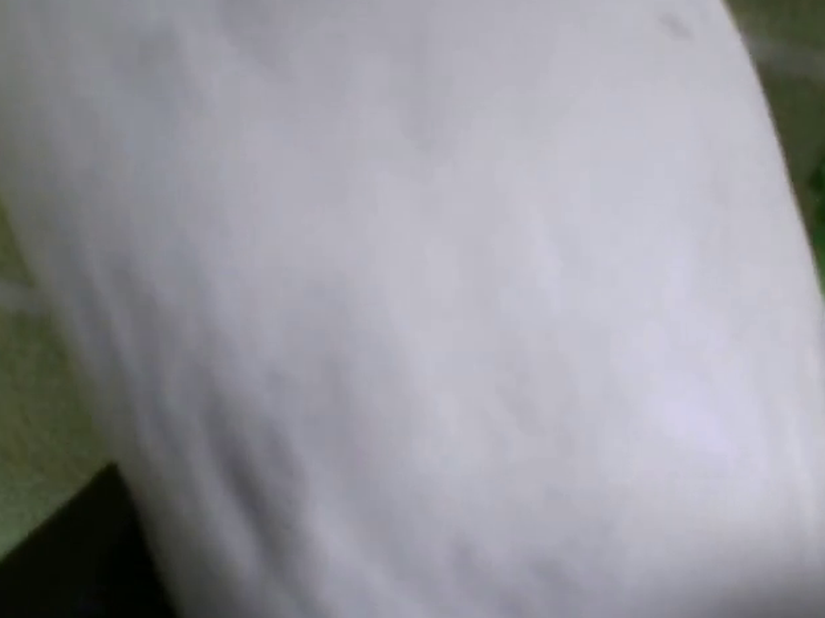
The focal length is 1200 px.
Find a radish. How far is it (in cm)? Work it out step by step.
Location: (340, 44)
Edges: (42, 288), (755, 77)
Size in pixels = √((755 − 42)² + (288 − 77)²) = 744 px
Actual size ≈ 4.9 cm
Distance from the camera = focal length × actual size ÷ size in pixels = 1200 × 4.9 ÷ 744 = 7.9 cm
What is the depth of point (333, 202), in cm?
7.2
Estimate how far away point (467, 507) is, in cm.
7.1
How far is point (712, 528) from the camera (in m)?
0.07
